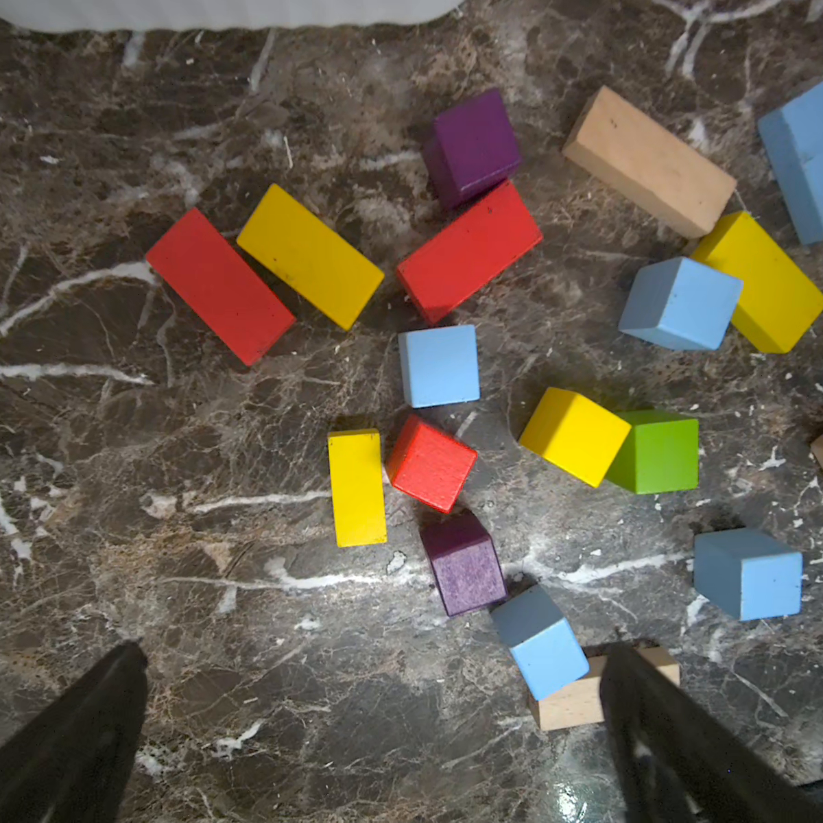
Quick one: fingertip distance to the blue blocks seen at x=439, y=365?
121 millimeters

